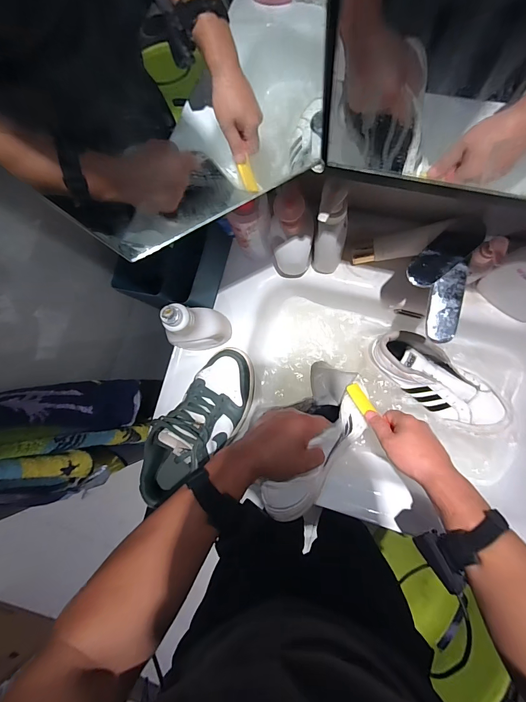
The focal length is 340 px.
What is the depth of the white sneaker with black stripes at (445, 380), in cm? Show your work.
Edge pixels: (379, 336), (492, 425)
True span ≈ 26.2 cm
Span in the image = √((492 − 379)² + (425 − 336)²) = 144 px
Distance = focal length × true span ÷ span in the image = 340 × 26.2 ÷ 144 = 61.9 cm
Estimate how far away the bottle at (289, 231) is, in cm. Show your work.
Edge pixels: (291, 183), (291, 278)
True span ≈ 14.9 cm
Span in the image = 278 − 183 = 95 px
Distance = focal length × true span ÷ span in the image = 340 × 14.9 ÷ 95 = 53.3 cm
